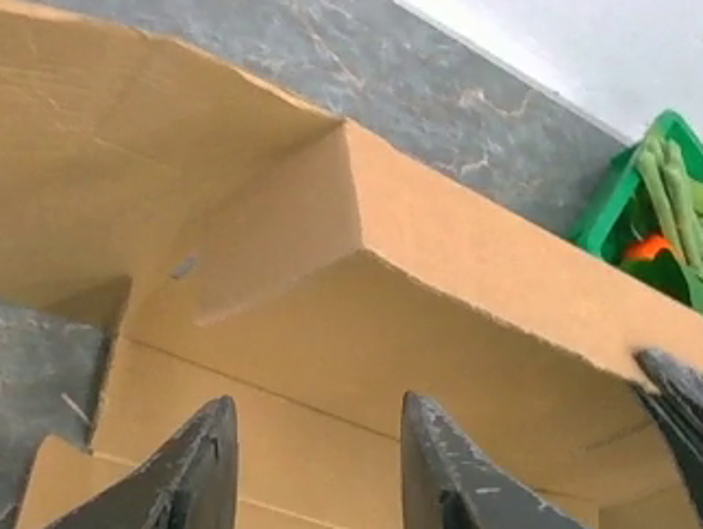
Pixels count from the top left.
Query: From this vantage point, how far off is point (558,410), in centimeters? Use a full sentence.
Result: The camera is separated from point (558,410) by 40.9 cm.
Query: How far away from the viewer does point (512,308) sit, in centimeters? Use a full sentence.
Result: Looking through the camera, point (512,308) is about 27.3 cm away.
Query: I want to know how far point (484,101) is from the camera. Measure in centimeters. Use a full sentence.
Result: In camera coordinates, point (484,101) has a depth of 66.5 cm.
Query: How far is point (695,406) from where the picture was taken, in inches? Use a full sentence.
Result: From the viewpoint of this photo, point (695,406) is 11.5 in away.
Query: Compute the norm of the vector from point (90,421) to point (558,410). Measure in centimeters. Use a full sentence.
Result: The Euclidean distance from point (90,421) to point (558,410) measures 21.8 cm.
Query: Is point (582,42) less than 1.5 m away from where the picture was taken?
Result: Yep.
